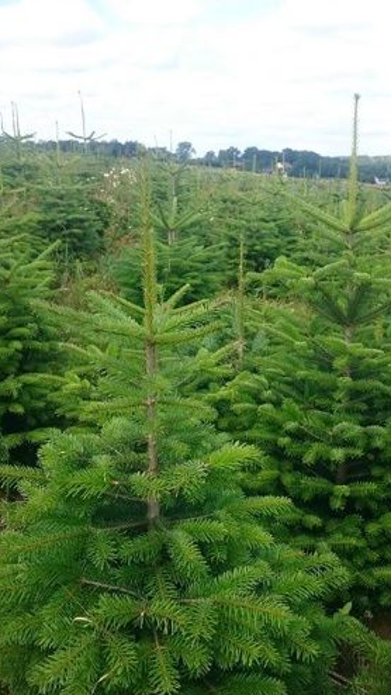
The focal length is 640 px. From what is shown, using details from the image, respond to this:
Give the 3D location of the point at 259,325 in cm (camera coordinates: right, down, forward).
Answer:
(48, -16, 479)

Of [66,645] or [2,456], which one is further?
[2,456]

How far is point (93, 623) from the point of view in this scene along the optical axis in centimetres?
234

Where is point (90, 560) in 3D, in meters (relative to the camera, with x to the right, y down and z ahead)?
(-0.42, 0.86, 2.56)

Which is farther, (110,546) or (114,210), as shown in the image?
(114,210)

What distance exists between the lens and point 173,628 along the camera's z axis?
2275 millimetres

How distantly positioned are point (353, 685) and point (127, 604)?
1.39 meters

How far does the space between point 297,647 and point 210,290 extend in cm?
622

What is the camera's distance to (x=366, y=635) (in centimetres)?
294

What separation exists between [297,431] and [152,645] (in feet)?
6.57

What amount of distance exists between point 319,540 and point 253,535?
1.35m

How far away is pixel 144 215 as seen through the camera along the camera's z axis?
225cm

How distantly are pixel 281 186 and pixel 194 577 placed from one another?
14.1m

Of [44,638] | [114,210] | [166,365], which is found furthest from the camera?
[114,210]

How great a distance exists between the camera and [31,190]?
12983 mm

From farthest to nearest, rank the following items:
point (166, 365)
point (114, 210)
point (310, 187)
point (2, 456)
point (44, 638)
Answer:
point (310, 187) → point (114, 210) → point (2, 456) → point (166, 365) → point (44, 638)

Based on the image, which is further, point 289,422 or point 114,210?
point 114,210

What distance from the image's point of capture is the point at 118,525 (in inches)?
103

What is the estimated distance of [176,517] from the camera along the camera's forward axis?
2752 millimetres

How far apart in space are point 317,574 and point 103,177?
1816 centimetres

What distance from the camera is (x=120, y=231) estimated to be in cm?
1418

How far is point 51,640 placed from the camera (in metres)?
2.35

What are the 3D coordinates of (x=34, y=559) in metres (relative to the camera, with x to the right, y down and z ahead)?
(-0.62, 0.82, 2.48)
